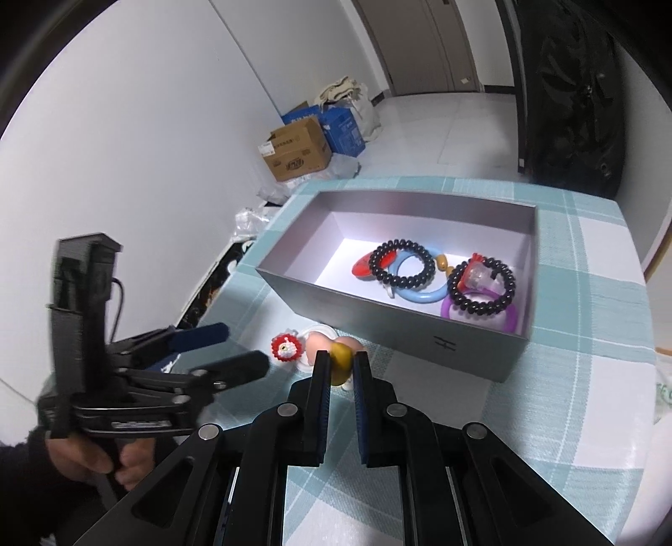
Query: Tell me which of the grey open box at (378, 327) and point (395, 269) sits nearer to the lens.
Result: the grey open box at (378, 327)
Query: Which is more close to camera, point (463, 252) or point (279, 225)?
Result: point (463, 252)
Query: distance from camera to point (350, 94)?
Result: about 110.4 centimeters
